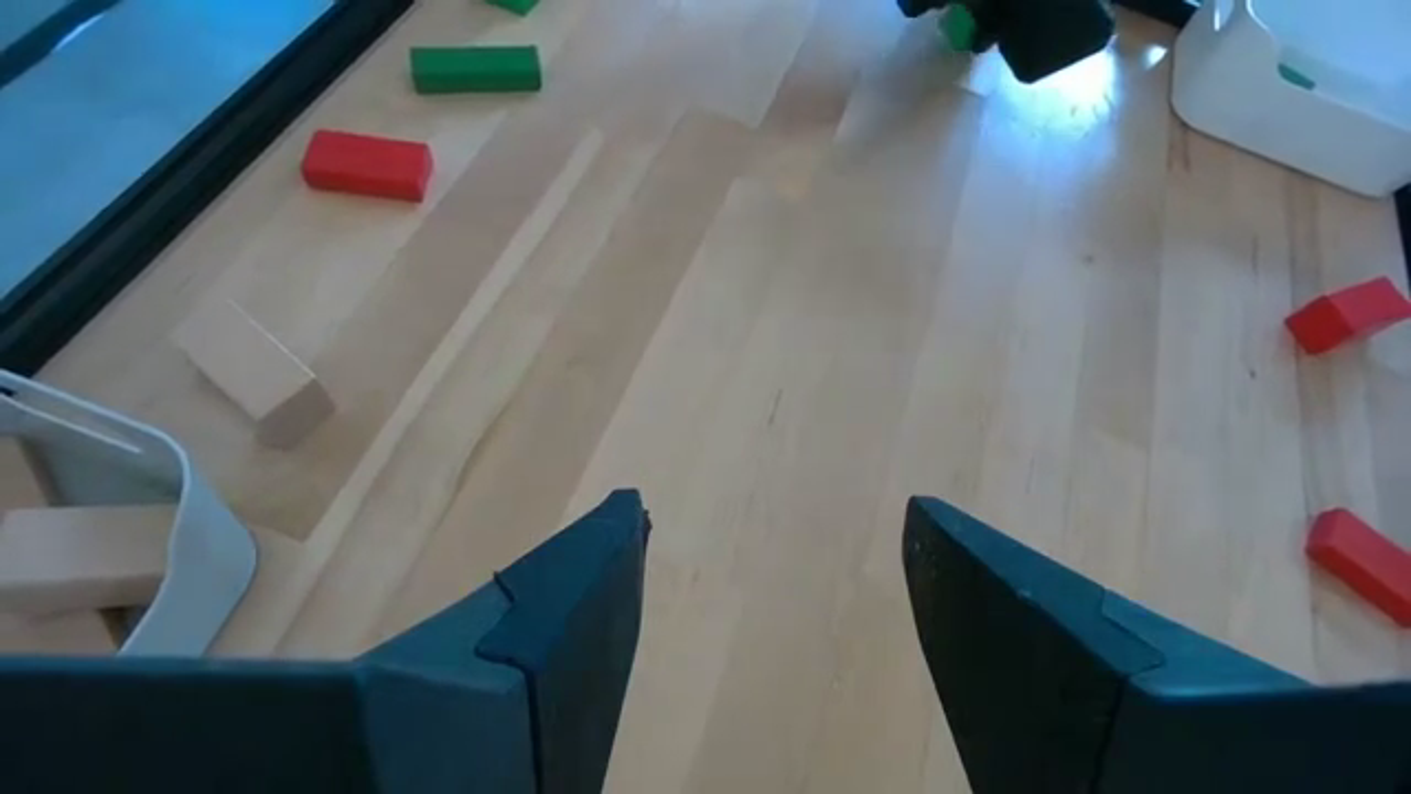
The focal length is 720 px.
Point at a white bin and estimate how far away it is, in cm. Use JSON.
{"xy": [1290, 84], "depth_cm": 50.1}
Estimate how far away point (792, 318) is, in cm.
40.3
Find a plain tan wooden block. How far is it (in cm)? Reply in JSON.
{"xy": [252, 367], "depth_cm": 30.6}
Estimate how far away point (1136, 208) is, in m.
0.500
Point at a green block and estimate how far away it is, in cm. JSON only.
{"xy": [453, 69], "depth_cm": 42.9}
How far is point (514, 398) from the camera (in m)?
0.352
